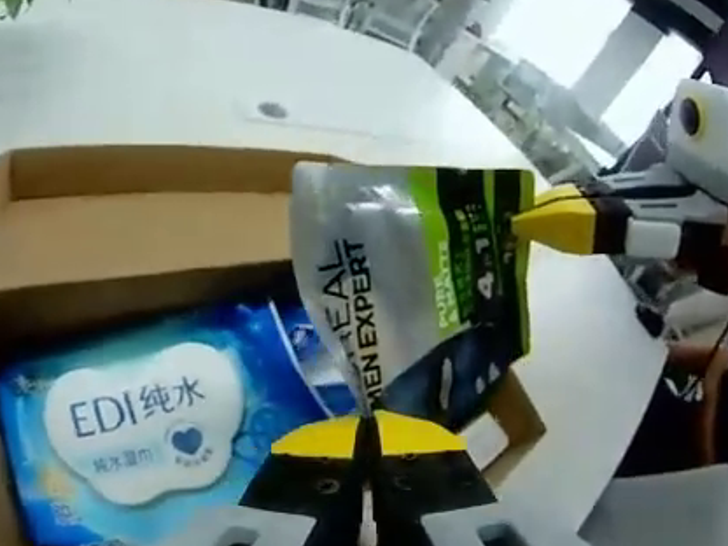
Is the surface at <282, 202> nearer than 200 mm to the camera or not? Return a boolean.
false

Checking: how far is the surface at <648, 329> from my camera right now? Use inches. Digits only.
23.9

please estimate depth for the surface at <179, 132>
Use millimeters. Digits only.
343

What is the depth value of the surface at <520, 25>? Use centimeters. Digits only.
415.3

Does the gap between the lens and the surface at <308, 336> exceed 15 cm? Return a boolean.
true

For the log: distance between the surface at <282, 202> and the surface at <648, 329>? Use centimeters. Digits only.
75.5

